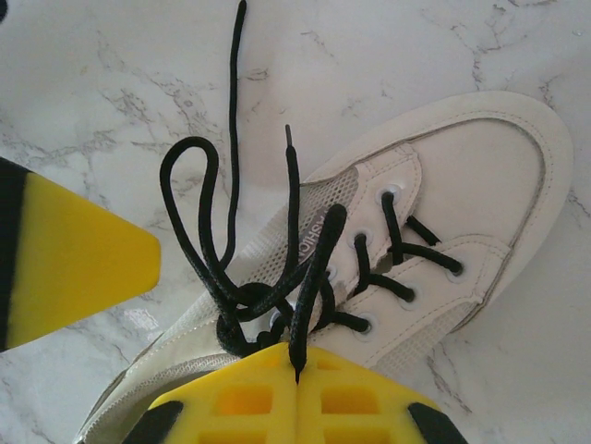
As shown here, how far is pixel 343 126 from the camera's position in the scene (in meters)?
0.196

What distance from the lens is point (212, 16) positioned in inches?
8.70

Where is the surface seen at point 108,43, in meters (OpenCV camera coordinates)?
(-0.120, -0.117, 0.232)

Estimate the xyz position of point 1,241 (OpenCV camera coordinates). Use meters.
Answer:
(-0.056, 0.003, 0.069)

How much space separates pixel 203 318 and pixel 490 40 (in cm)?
19.7

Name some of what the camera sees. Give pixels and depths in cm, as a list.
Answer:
- loose knot (245, 306): 10.9 cm

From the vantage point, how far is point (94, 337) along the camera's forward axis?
20.2 cm

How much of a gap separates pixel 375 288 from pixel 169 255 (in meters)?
0.119

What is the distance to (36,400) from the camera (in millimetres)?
202

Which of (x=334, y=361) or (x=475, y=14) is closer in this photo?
(x=334, y=361)

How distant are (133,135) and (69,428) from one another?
0.168 meters

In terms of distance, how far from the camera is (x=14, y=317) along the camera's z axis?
0.229 feet

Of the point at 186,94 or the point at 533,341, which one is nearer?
the point at 533,341

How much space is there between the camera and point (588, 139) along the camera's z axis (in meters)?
0.174

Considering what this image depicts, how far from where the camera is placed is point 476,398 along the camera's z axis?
165mm

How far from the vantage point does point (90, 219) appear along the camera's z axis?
0.082 metres

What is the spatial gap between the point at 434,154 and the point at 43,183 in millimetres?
164

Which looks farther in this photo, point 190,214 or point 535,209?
point 190,214
